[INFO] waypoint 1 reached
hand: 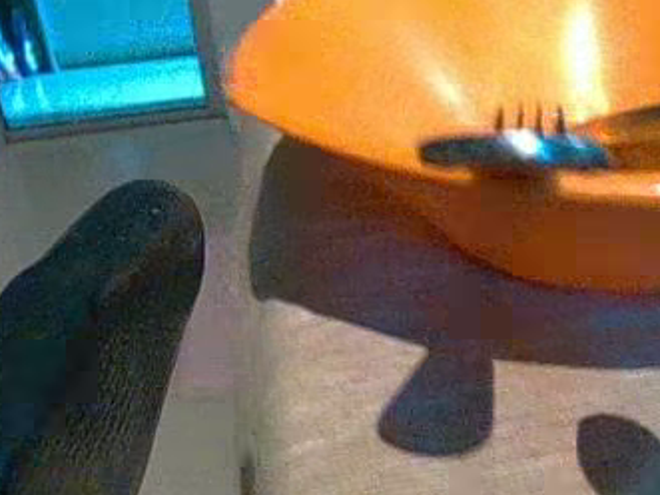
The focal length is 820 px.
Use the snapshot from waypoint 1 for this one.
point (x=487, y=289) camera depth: 18.6 cm
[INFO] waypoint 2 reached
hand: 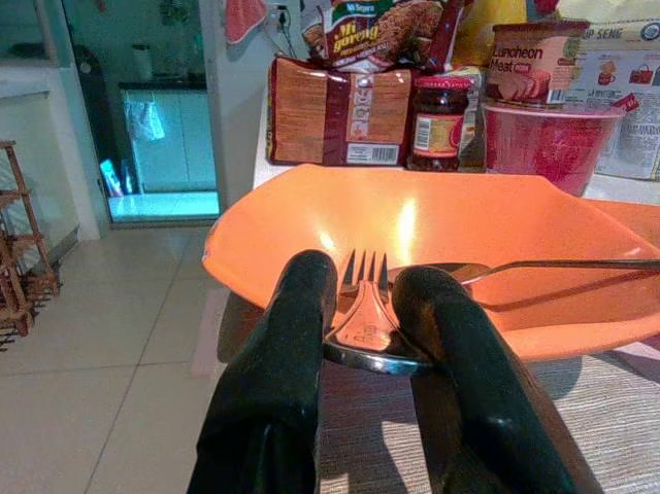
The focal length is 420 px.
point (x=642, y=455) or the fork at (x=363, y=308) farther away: Point (x=642, y=455)
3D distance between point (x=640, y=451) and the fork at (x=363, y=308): 11.8 cm
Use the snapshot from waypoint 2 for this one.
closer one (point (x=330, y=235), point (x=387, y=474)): Point (x=387, y=474)
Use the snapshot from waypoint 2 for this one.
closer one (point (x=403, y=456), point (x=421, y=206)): Point (x=403, y=456)
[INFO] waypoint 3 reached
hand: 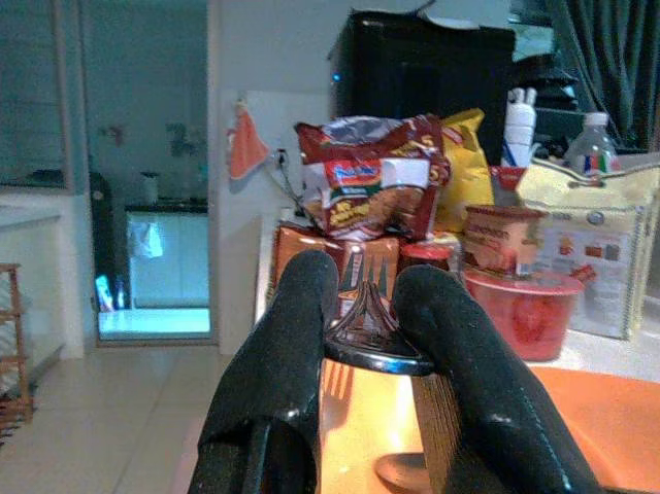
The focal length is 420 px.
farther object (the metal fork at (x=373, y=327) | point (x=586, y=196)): Point (x=586, y=196)
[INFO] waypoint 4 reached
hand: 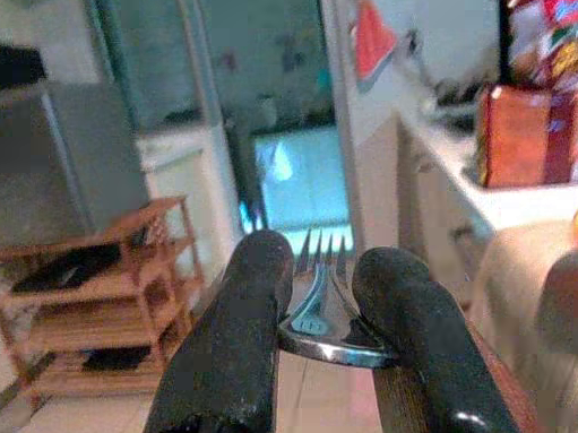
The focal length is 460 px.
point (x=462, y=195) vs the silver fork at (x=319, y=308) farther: Point (x=462, y=195)
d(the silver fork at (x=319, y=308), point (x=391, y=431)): 3.0 cm
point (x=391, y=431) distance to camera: 7.8 cm
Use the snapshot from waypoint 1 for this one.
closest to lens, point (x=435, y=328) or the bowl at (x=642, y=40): Point (x=435, y=328)
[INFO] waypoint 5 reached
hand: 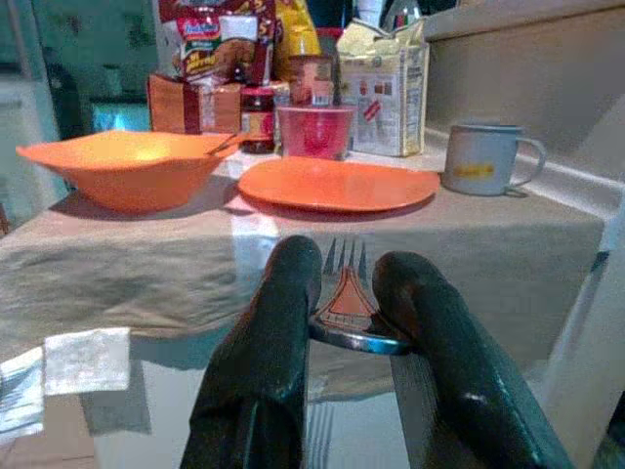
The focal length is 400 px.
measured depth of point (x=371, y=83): 64.5 cm
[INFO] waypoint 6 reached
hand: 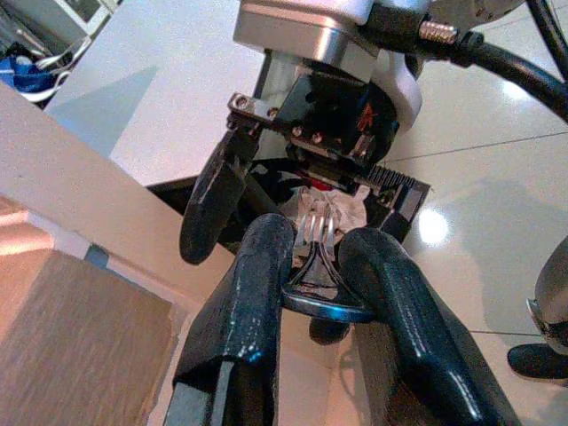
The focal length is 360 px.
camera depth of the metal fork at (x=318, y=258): 11.1 cm
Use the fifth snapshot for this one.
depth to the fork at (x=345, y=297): 10.4 cm
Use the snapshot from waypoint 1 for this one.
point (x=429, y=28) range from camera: 23.7 cm
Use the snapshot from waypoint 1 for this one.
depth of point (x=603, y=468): 14.1 cm
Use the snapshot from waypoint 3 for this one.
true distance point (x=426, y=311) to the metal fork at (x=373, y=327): 1.7 cm
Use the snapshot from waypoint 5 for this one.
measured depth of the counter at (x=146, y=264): 31.4 cm
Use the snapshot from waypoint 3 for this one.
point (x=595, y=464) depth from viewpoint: 26.3 cm
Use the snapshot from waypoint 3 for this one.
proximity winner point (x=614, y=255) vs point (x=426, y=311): Point (x=426, y=311)
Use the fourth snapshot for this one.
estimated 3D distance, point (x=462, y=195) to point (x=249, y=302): 58.3 cm
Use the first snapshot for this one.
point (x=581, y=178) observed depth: 11.7 cm
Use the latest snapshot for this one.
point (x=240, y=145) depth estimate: 17.6 cm
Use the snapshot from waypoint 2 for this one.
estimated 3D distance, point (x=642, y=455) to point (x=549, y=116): 30.5 cm
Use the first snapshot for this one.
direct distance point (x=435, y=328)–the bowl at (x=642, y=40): 12.7 cm
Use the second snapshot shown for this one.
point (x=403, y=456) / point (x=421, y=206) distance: 15.1 cm
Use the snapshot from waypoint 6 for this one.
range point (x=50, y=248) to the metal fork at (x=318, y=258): 33.3 cm
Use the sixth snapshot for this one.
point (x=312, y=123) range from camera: 15.0 cm
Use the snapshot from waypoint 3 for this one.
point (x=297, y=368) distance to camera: 6.2 cm
